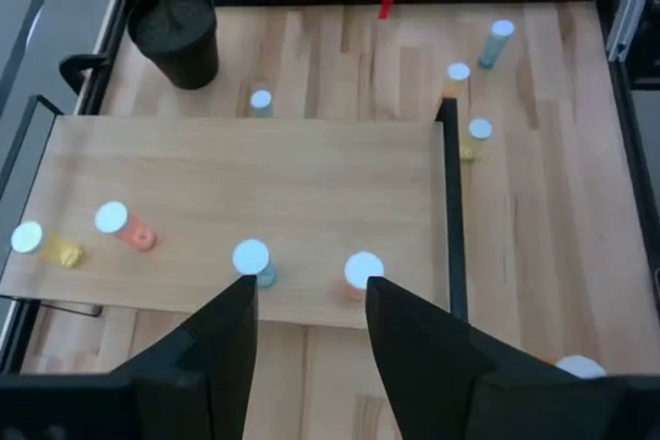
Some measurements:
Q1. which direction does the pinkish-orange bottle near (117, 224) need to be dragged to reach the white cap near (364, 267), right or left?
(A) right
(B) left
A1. A

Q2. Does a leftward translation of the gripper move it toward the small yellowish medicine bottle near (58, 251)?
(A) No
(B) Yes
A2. B

